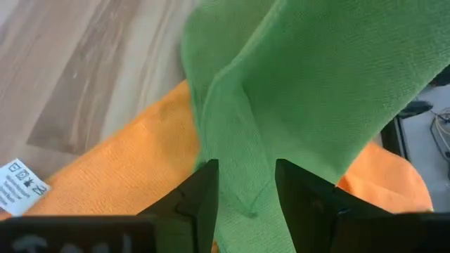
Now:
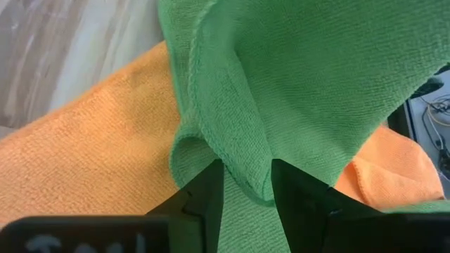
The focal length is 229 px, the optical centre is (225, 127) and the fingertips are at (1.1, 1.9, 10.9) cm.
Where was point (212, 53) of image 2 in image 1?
[224, 91]
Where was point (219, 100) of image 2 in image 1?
[227, 131]
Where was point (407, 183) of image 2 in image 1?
[396, 197]
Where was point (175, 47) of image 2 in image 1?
[195, 85]
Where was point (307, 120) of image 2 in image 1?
[302, 145]
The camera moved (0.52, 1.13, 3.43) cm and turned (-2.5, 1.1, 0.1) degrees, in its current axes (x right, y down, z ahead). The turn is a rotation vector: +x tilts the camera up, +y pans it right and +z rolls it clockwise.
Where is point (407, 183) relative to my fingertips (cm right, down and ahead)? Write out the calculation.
Match in image 1: (396, 197)
Lens distortion: small
Without the rotation = (396, 197) rotated by (2.5, -1.1, -0.1) degrees = (387, 185)
Parallax in x = 387 - 407 = -20 px
Pixels from centre = 387 - 225 = 162 px
Depth = (focal length * move right - pixels from centre * move ahead) / parallax = (229 * 0.52 - 162 * 3.43) / (-20) = (119.08 - 555.66) / (-20) = -436.58 / (-20) = 21.8 cm
Right of the camera ~ 17.5 cm
Down from the camera ~ 5.4 cm
Offset = (right, down, depth) - fingertips = (17.5, 5.4, 21.8) - (1.1, 1.9, 10.9) = (16.4, 3.5, 10.9) cm
Between the fingers? no
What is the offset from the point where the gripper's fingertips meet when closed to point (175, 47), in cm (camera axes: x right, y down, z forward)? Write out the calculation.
Match in image 1: (195, 85)
Lens distortion: small
Without the rotation = (195, 85) rotated by (2.5, -1.1, -0.1) degrees = (190, 75)
Parallax in y = 75 - 47 = 28 px
Pixels from centre = 75 - 127 = -52 px
Depth = (focal length * move down - pixels from centre * move ahead) / parallax = (229 * 1.13 - (-52) * 3.43) / 28 = (258.77 - (-178.36)) / 28 = 437.13 / 28 = 15.6 cm
Right of the camera = (x - centre x) * depth / focal length = (175 - 225) * 15.6 / 229 = -3.4 cm
Down from the camera = (y - centre y) * depth / focal length = (47 - 127) * 15.6 / 229 = -5.4 cm
Offset = (right, down, depth) - fingertips = (-3.4, -5.4, 15.6) - (1.1, 1.9, 10.9) = (-4.5, -7.3, 4.7) cm
Between the fingers? no
